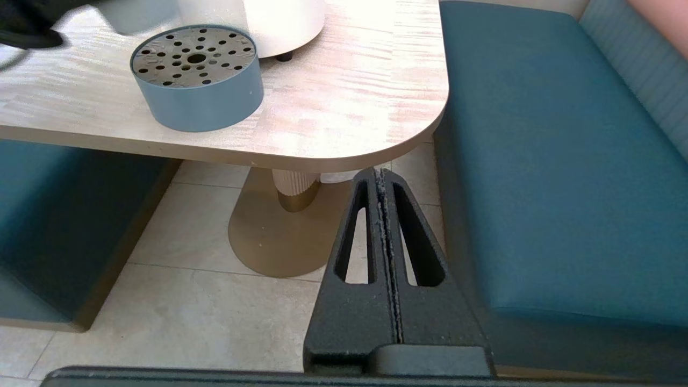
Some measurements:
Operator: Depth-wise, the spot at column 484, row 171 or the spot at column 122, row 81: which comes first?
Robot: spot at column 122, row 81
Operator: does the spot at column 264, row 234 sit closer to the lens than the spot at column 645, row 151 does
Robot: no
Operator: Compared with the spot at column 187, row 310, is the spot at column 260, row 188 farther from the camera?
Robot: yes
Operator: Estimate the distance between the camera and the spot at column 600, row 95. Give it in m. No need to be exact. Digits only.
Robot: 0.84
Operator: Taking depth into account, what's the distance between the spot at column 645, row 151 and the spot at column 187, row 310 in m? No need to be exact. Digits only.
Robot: 1.15
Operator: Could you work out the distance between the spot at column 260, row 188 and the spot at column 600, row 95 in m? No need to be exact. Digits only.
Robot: 1.02
